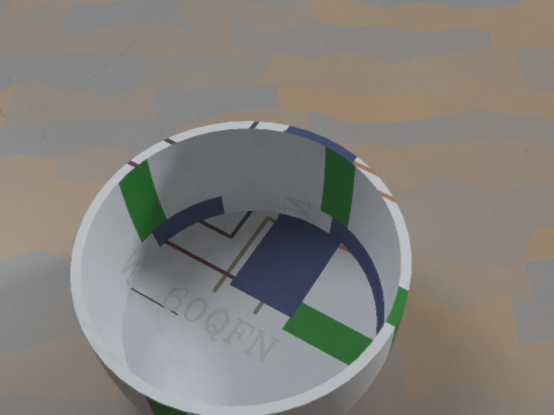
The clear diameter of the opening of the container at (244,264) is 11 centimeters.
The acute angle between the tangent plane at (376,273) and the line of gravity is 11°.
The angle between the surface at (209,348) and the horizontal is 0°.
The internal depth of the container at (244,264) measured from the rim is 5 centimeters.
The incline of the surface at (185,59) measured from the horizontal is 0°.
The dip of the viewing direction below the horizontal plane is 56°.
